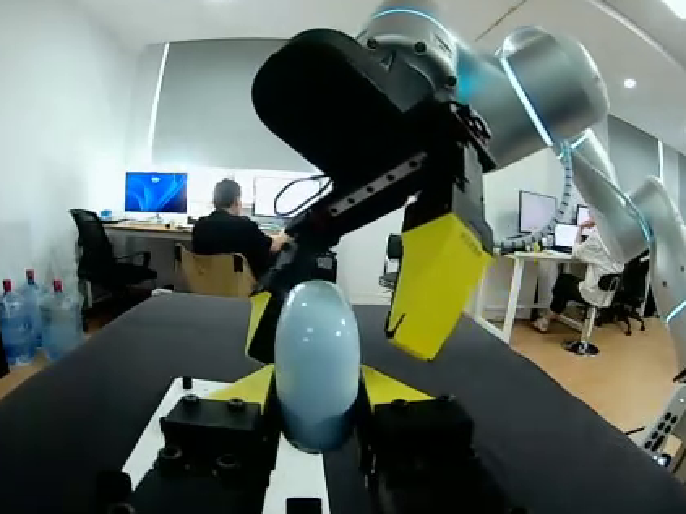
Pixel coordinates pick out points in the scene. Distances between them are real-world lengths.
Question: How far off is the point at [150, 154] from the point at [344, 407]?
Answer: 331.9 centimeters

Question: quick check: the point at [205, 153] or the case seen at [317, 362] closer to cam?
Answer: the case seen at [317, 362]

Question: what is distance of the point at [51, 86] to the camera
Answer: 148.0 centimeters

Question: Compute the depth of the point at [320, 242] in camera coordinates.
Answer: 20.7 centimeters

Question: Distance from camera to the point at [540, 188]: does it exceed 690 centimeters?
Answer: no

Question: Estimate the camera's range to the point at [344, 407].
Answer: 9.3 centimeters

